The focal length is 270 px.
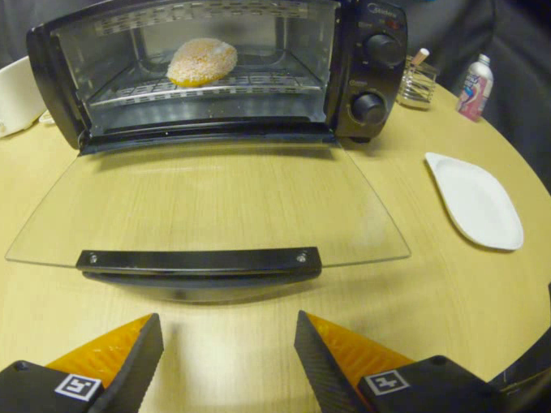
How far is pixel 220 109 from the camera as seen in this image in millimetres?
247

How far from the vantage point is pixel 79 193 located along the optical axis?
0.204 metres

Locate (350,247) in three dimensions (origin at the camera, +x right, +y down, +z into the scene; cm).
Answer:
(5.9, 3.6, 19.9)

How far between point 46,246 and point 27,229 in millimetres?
43

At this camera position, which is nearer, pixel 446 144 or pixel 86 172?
pixel 86 172

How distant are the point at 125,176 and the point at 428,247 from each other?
29.3 centimetres

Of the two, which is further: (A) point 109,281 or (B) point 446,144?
(B) point 446,144

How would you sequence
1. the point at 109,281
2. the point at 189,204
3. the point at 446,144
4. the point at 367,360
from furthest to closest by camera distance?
the point at 446,144 → the point at 189,204 → the point at 109,281 → the point at 367,360

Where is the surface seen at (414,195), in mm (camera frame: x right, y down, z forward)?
(146, -14, 252)

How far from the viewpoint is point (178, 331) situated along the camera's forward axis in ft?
0.459

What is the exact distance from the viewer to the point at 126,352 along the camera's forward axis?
0.083m

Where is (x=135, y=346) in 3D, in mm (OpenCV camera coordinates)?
(-58, 70, 88)

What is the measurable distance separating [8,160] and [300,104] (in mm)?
419

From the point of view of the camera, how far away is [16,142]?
27.1cm

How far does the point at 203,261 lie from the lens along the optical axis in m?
0.129

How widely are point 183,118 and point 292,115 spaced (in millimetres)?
109

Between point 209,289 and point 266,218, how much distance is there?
9.2 centimetres

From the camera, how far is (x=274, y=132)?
0.248 m

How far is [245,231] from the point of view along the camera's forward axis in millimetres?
198

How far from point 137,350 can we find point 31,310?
0.132 m

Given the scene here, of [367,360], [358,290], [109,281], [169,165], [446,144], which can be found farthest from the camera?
[446,144]

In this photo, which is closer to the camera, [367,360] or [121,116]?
[367,360]

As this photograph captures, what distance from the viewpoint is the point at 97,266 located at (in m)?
0.119
